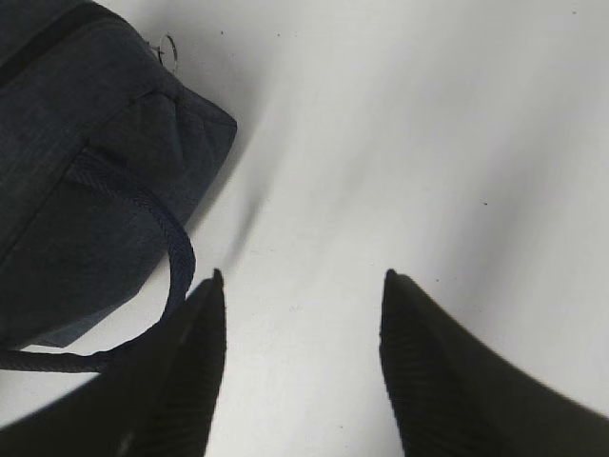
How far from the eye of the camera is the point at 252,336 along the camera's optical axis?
390mm

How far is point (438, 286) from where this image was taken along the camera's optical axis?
0.38 m

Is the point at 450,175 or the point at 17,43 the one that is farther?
the point at 450,175

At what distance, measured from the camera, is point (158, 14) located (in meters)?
0.41

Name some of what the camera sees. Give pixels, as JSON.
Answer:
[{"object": "loop handle", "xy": [171, 248]}]

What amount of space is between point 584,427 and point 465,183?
34.3cm

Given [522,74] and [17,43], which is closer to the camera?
[17,43]

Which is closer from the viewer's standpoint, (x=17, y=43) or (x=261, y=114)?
(x=17, y=43)

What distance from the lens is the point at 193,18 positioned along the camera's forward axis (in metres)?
0.41

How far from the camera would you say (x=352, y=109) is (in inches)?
15.61

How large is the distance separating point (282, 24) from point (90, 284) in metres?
0.26

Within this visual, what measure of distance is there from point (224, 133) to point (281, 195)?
7.0 cm

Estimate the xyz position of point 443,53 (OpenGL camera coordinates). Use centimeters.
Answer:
(11.5, 13.2, -39.4)

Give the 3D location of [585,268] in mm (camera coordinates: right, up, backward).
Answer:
(223, -46, -377)

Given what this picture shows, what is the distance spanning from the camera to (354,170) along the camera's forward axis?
1.291 ft

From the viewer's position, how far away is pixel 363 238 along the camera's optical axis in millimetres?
390

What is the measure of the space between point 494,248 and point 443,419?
0.33m

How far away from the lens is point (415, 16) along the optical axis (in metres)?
0.40
